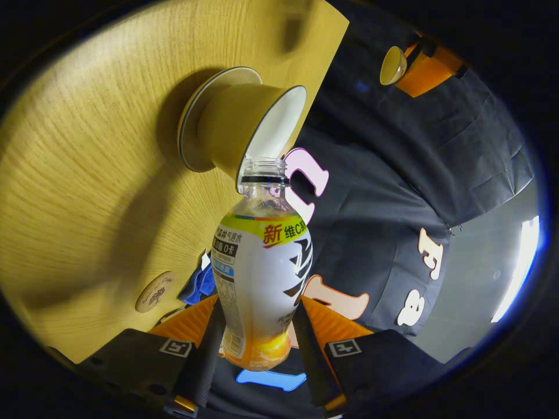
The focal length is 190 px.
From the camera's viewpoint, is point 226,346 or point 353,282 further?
point 353,282

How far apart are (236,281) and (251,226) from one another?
3.8 centimetres

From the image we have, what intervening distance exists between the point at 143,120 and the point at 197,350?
0.137 m

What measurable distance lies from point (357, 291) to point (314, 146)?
0.838m

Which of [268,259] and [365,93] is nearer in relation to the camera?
[268,259]

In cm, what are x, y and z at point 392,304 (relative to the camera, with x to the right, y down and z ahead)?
(60.9, 55.1, 72.0)

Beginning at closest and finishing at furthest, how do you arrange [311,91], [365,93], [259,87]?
[259,87] < [311,91] < [365,93]

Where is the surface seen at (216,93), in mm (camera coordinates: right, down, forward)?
(-32, -73, 80)

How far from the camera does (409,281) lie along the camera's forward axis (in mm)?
803

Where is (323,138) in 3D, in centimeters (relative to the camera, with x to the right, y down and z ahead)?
(23.6, -41.7, 89.1)

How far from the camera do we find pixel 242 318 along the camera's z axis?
103mm

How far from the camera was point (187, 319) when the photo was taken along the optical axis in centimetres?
9.2

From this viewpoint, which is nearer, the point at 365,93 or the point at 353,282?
the point at 365,93

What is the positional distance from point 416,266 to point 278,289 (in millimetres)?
1187

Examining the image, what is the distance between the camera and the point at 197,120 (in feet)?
0.273

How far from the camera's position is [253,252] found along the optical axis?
0.095 metres

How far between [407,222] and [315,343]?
4.000 ft

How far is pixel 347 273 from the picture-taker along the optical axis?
0.777 m

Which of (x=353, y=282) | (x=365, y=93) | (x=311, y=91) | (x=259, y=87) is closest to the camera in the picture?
(x=259, y=87)

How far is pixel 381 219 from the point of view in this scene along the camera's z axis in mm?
964

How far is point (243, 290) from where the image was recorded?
0.320 feet

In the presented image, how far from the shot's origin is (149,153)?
8.6cm

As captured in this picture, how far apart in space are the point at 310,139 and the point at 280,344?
0.962m
